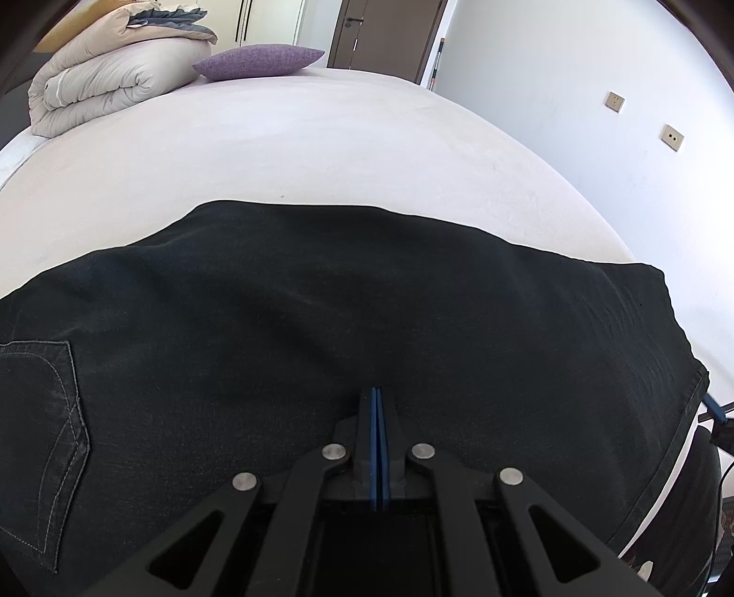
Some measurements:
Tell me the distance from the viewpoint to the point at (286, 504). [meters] about 0.056 m
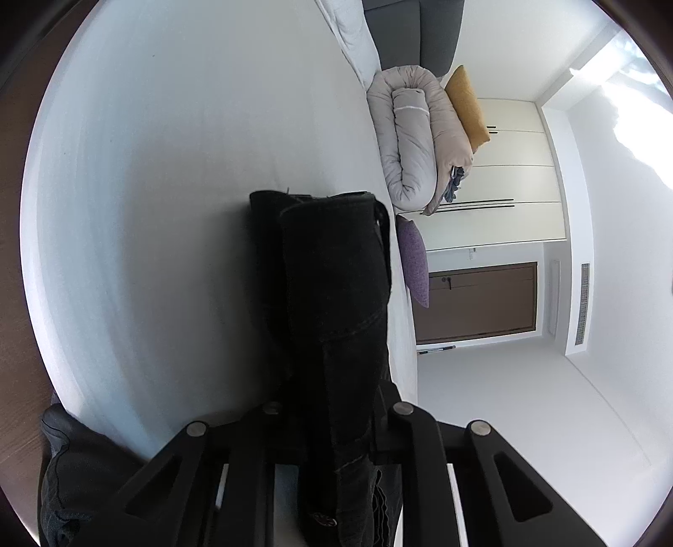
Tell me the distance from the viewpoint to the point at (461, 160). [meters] about 0.915 m
